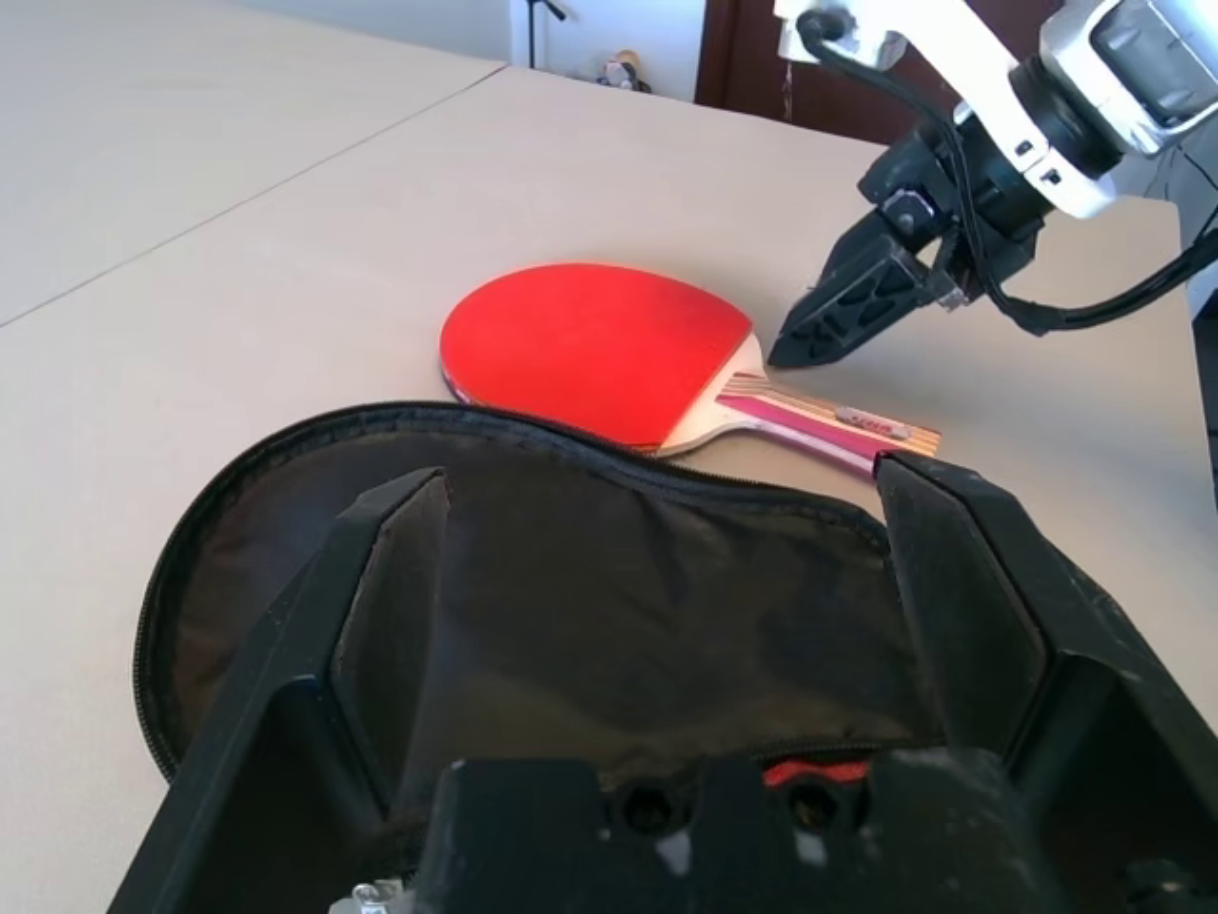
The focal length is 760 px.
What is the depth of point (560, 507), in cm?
30.8
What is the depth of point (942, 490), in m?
0.102
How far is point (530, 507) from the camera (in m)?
0.306
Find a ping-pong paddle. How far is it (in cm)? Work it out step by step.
Location: (632, 357)
Opposite edges: (457, 307), (936, 445)
Size in the image = sqrt((936 - 457)^2 + (445 - 307)^2) = 498 px
Real size: about 25.4 cm
Distance = focal length * real size / size in the image = 760 * 25.4 / 498 = 38.8 cm
